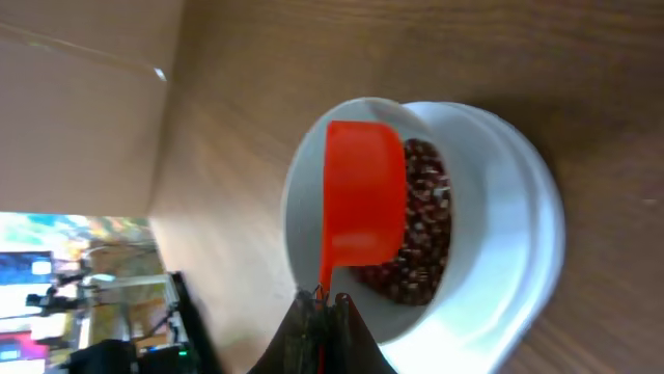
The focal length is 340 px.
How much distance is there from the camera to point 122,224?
2481 mm

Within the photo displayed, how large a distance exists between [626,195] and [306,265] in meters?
0.17

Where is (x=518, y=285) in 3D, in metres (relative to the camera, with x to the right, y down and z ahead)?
(0.086, 0.045, 0.153)

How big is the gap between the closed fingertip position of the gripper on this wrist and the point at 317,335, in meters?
0.02

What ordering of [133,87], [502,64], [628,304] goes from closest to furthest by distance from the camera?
[628,304]
[502,64]
[133,87]

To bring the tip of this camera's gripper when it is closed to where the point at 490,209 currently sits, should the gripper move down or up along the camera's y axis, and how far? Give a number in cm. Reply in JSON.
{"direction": "up", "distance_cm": 2.4}

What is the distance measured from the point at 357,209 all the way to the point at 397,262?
94 mm

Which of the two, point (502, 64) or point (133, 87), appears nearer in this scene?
point (502, 64)

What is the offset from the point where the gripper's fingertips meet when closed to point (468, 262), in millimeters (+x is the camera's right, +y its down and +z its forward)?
(67, 1, 65)

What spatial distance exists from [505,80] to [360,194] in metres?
0.14

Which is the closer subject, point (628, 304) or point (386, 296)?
point (628, 304)

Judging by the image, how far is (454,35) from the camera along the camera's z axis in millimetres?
227

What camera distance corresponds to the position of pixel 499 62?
0.20 m

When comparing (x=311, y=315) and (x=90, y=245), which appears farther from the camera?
(x=90, y=245)

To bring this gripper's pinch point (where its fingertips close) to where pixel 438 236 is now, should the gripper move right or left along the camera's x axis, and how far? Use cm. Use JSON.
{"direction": "right", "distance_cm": 5.7}

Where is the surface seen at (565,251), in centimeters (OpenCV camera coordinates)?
(12.0, 3.3, 16.8)

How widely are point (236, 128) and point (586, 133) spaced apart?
433mm

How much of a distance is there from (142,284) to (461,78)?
8.303 ft

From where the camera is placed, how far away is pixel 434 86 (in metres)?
0.24

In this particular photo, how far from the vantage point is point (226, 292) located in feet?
1.59

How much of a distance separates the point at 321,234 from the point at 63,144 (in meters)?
0.85

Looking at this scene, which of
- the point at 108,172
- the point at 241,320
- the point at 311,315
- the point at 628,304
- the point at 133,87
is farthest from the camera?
the point at 108,172

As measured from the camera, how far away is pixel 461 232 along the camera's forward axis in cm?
15.0

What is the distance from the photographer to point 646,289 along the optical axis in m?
0.14

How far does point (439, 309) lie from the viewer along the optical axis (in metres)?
0.18

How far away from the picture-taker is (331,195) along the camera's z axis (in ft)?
0.36

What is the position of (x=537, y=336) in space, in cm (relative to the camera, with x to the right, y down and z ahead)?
(11.0, 7.8, 17.5)
